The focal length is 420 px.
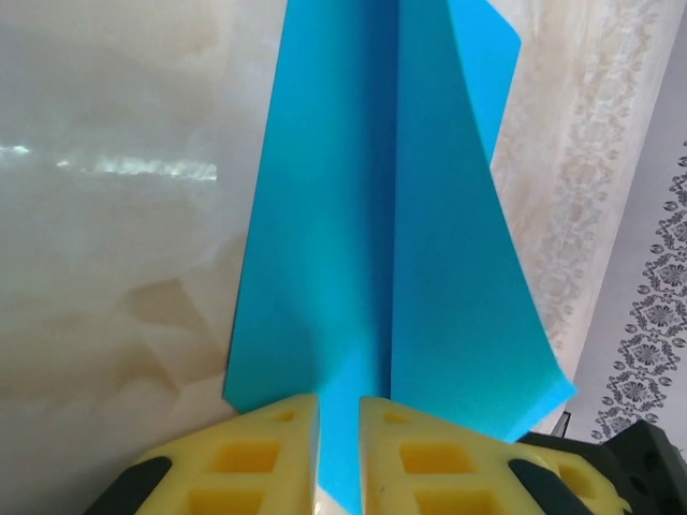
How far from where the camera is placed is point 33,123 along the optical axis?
46 mm

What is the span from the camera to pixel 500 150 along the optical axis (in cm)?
15.3

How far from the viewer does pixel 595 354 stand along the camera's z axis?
636 millimetres

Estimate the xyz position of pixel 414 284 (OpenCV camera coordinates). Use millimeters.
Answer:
(20, 6, 107)

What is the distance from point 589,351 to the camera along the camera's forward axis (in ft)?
2.098

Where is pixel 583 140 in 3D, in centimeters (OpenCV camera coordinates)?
(14.8, -7.3, 25.0)

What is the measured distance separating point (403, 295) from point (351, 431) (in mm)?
38

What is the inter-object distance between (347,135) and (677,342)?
0.696 meters

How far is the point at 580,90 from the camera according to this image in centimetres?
21.7

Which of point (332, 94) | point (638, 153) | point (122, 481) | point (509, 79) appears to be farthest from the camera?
point (638, 153)

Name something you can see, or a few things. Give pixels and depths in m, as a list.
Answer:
- paper (366, 215): 0.095 m

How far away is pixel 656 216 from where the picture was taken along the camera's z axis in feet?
1.865

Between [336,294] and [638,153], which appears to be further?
[638,153]

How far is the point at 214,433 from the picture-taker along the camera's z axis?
2.84 inches

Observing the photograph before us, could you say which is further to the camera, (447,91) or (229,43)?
(447,91)

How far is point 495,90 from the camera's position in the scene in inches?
5.34

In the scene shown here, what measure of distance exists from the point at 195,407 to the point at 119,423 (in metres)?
0.014

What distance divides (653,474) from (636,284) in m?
0.570
